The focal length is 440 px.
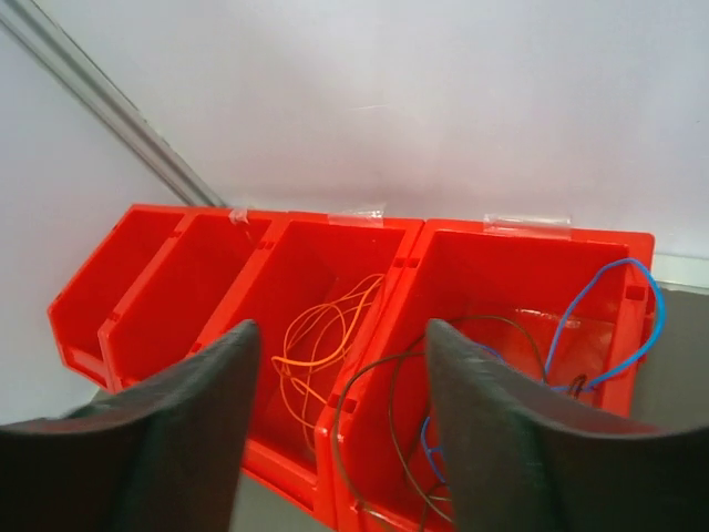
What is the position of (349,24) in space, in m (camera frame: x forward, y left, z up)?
(0.260, 0.003, 0.148)

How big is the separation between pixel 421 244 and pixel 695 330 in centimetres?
16.1

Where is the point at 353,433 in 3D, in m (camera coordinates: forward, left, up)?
(0.213, 0.000, -0.081)

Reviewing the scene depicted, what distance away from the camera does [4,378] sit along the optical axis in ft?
1.445

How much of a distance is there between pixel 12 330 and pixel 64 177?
0.547 ft

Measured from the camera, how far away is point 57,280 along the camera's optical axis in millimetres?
466

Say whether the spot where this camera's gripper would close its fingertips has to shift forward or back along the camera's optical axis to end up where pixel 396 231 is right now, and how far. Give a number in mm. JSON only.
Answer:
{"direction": "forward", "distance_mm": 127}

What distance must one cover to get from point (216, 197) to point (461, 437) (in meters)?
0.526

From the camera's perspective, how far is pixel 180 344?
0.403 metres

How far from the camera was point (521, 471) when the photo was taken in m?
0.071

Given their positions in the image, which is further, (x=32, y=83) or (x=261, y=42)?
(x=32, y=83)

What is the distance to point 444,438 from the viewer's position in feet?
0.413

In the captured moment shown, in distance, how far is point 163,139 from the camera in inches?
19.94

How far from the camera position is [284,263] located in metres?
0.330

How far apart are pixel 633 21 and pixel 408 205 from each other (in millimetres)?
215

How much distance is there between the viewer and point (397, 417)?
249 millimetres

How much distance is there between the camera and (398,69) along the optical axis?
27.0cm

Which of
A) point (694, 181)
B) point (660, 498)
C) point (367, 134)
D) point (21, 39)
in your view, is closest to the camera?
point (660, 498)

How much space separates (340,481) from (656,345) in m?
0.194

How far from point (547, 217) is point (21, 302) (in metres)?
0.505

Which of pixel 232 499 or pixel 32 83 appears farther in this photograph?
pixel 32 83

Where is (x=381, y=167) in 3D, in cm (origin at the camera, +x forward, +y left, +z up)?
(35.9, -2.3, 8.4)

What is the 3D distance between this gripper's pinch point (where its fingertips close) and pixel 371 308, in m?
0.100

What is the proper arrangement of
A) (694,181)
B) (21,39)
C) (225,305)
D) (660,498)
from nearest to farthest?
1. (660,498)
2. (694,181)
3. (225,305)
4. (21,39)

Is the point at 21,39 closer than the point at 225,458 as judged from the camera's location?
No

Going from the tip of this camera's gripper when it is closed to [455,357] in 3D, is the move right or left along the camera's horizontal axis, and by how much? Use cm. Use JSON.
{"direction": "right", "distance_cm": 3.0}

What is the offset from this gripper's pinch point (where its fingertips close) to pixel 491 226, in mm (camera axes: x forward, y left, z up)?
(91, -80, 44)
